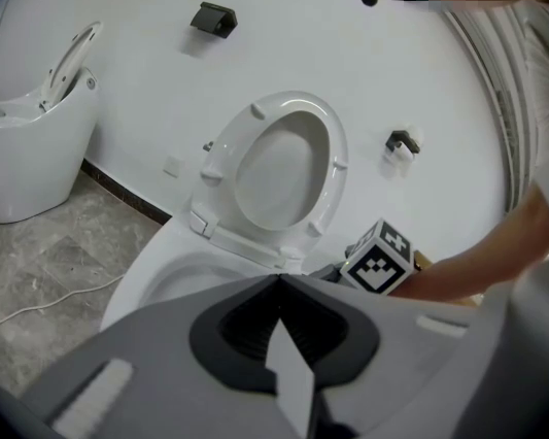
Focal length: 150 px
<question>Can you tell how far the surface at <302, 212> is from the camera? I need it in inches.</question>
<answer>Around 15.9 inches</answer>
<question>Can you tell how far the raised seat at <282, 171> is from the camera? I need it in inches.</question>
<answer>Around 16.1 inches</answer>
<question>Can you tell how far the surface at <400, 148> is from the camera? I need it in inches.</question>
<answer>Around 23.7 inches</answer>
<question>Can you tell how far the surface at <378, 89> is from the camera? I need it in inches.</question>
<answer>Around 21.4 inches</answer>
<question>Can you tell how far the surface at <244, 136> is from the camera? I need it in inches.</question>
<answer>Around 12.4 inches</answer>
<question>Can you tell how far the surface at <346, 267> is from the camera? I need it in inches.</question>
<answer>Around 7.2 inches</answer>
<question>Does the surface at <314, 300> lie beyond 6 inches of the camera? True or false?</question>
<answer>False</answer>
